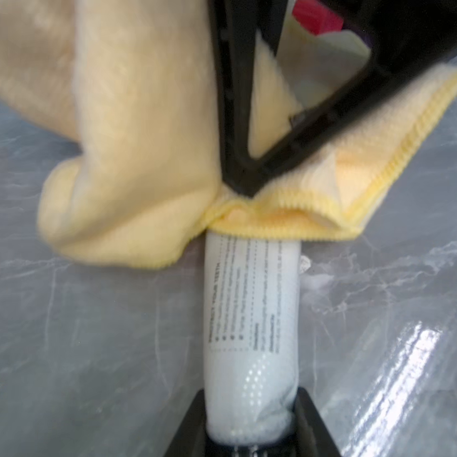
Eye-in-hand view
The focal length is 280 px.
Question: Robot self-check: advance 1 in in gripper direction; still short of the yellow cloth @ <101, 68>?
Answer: no

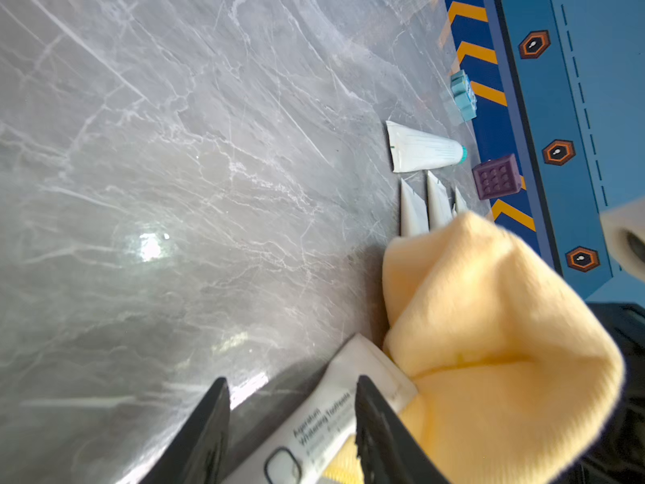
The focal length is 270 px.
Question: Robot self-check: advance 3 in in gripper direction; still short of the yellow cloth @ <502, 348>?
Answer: no

